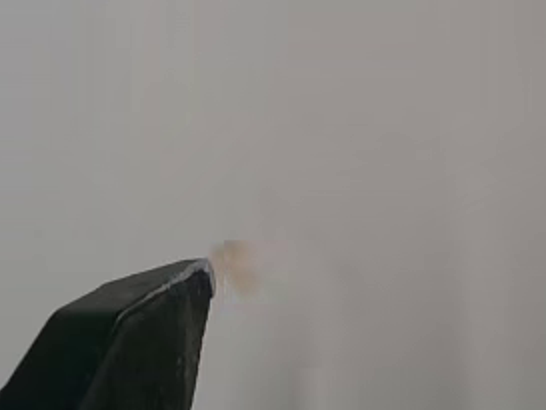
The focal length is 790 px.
[request] Tell me the distance between the camera and the spot at <483, 197>. Measure in centimetres.
[reply] 17.1 cm
[request] How far away does the spot at <331, 321> sit from the point where this was shot, in centimetres?
[reply] 16.3 cm
[request] i need the depth for the spot at <401, 377>
Measure in centimetres.
[reply] 15.7 cm
[request] The spot at <419, 225> is how far from the camera, in centimetres?
[reply] 17.0 cm
[request] From this vantage point, how far off is the spot at <419, 235>, in centimetres?
[reply] 16.9 cm
[request] Please compute the straight-line distance between the spot at <419, 225> and the spot at <419, 235>. Measure in centimetres.
[reply] 0.2 cm
[request] the depth at the spot at <329, 303>, in centimetres?
[reply] 16.5 cm
